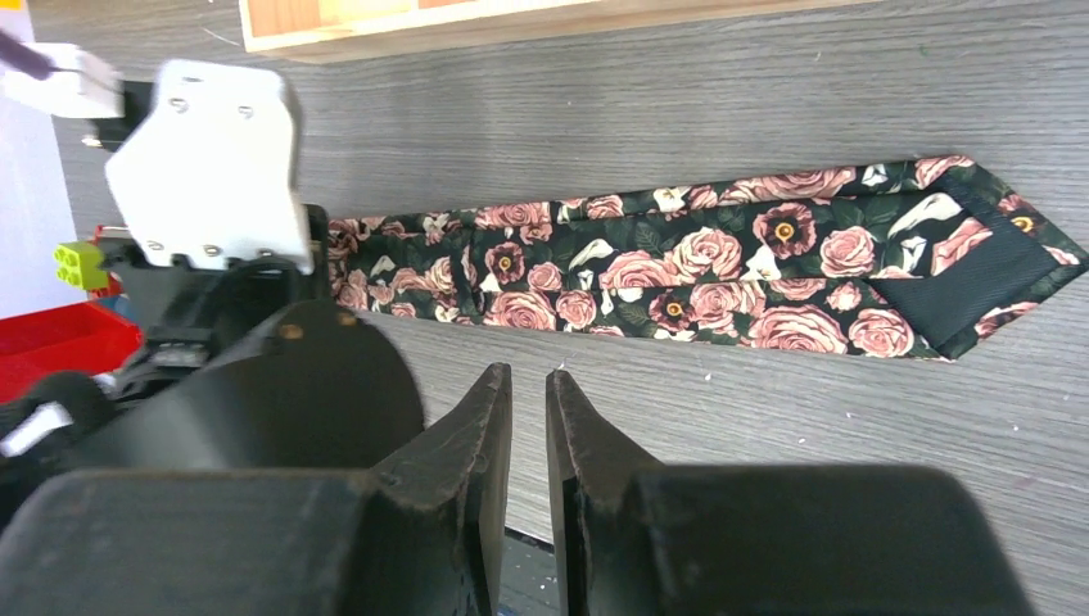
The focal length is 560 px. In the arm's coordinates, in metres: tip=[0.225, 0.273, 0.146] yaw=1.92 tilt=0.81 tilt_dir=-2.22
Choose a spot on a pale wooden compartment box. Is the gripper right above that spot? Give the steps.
Pale wooden compartment box: pixel (414, 28)
Where the gripper would land: (664, 301)
Error right in the picture ≈ -0.104 m
Error up in the picture ≈ 0.119 m
Picture right, in the arm's axes = (cos(yaw), sin(yaw)) = (cos(1.92), sin(1.92)) = (-0.342, 0.940)
Picture up, in the arm's axes = (-sin(yaw), cos(yaw)) = (-0.940, -0.342)
Move = error right × picture right + error up × picture up = -0.104 × (-0.342, 0.940) + 0.119 × (-0.940, -0.342) = (-0.076, -0.138) m
Goal = tip + move = (0.225, 0.273) + (-0.076, -0.138) = (0.149, 0.135) m
Distance to move = √((-0.076)² + (-0.138)²) = 0.158 m
Lined up (within 0.02 m)? 0.158 ≥ 0.02, so no
